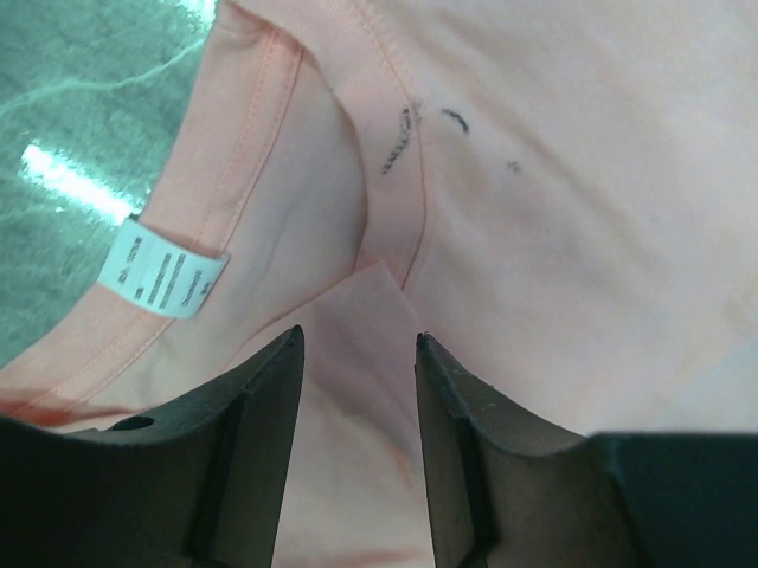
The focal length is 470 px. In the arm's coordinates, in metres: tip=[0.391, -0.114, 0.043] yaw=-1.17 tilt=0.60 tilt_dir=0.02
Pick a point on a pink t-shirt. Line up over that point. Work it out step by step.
Pink t-shirt: at (516, 180)
Spot straight below the gripper: (342, 307)
Error right in the picture ≈ 0.067 m
Error up in the picture ≈ 0.047 m
Picture right, in the arm's axes = (cos(yaw), sin(yaw)) = (cos(-1.17), sin(-1.17)) = (0.390, -0.921)
Picture up, in the arm's axes = (-sin(yaw), cos(yaw)) = (0.921, 0.390)
Move = error right × picture right + error up × picture up = 0.067 × (0.390, -0.921) + 0.047 × (0.921, 0.390) = (0.069, -0.043) m
New position = tip + move = (0.391, -0.114) + (0.069, -0.043) = (0.460, -0.157) m
Distance to move = √(0.069² + (-0.043)²) = 0.081 m
Lined up to begin with (within 0.02 m)? 0.081 ≥ 0.02, so no
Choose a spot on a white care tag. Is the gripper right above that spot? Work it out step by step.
White care tag: at (161, 277)
Spot straight below the gripper: (342, 307)
Error right in the picture ≈ -0.061 m
Error up in the picture ≈ 0.018 m
Picture right, in the arm's axes = (cos(yaw), sin(yaw)) = (cos(-1.17), sin(-1.17)) = (0.390, -0.921)
Picture up, in the arm's axes = (-sin(yaw), cos(yaw)) = (0.921, 0.390)
Move = error right × picture right + error up × picture up = -0.061 × (0.390, -0.921) + 0.018 × (0.921, 0.390) = (-0.007, 0.063) m
New position = tip + move = (0.391, -0.114) + (-0.007, 0.063) = (0.384, -0.051) m
Distance to move = √((-0.007)² + 0.063²) = 0.063 m
Lined up (within 0.02 m)? 0.063 ≥ 0.02, so no
